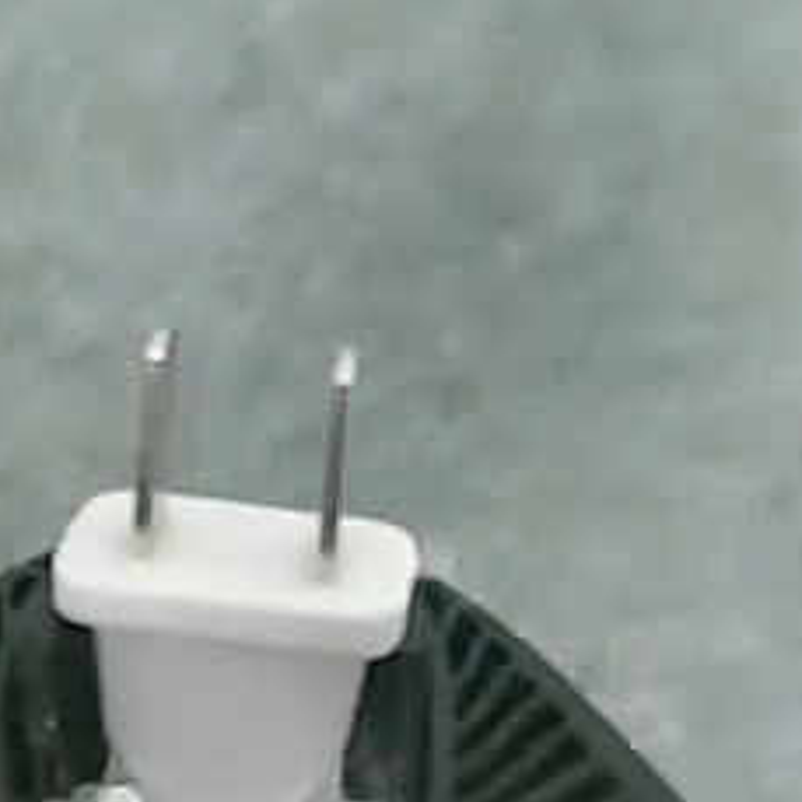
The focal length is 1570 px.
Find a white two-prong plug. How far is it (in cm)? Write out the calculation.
Location: (243, 618)
Edge pixels: (53, 587), (355, 708)
Size in pixels = √((355 − 53)² + (708 − 587)²) = 325 px
Physical size ≈ 2.5 cm
Depth = focal length × physical size / size in pixels = 1570 × 2.5 / 325 = 12.1 cm
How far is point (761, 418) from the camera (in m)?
0.35
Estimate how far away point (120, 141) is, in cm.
29.2
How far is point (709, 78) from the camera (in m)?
0.34
